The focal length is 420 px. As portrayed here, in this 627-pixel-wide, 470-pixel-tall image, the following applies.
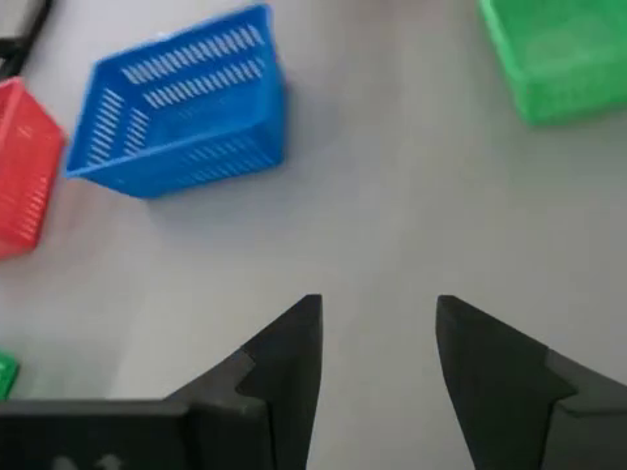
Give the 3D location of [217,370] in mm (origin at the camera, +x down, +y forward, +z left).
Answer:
(21, 68, 15)

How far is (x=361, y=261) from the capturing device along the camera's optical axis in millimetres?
256

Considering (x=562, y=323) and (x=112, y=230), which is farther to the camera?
(x=112, y=230)

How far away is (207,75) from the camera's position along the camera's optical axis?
342 millimetres

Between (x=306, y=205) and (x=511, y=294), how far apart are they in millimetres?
140

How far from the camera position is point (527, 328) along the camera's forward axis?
20.7 centimetres

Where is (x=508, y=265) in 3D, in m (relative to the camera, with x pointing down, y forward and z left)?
(0.017, 0.223, -0.106)

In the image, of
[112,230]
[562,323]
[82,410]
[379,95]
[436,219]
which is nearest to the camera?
[82,410]

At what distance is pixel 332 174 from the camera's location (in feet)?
0.950

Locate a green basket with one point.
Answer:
(598, 52)

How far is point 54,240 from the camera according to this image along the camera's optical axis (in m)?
0.367

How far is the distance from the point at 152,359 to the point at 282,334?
23.4cm

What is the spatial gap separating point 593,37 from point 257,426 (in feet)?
1.036

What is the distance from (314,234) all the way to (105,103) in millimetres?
203

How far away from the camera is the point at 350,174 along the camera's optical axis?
0.284 meters

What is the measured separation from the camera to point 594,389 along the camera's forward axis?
0.057m

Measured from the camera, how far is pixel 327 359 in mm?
239

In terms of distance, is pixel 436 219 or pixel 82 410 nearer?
pixel 82 410
